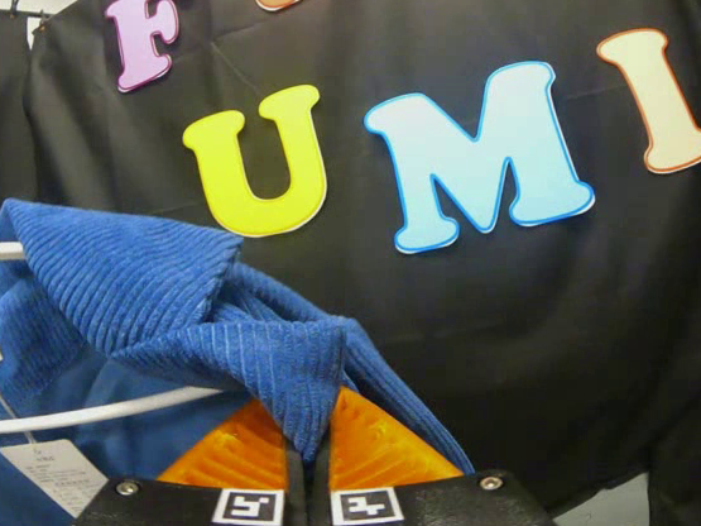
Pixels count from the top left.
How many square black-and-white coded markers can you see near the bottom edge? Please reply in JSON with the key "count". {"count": 2}
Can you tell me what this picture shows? A blue corduroy garment and a white hanger are in front of a black cloth decorated with colourful letters, with the gripper's orange fingers at the bottom.
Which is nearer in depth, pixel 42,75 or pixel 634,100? Pixel 634,100
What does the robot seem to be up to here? Handling a garment on a hanger
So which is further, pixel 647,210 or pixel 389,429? Pixel 647,210
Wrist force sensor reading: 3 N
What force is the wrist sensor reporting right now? 3 N
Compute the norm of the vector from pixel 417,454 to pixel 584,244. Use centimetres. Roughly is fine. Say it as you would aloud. Sixty-three centimetres
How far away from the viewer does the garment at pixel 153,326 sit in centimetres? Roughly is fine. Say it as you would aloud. Eleven centimetres
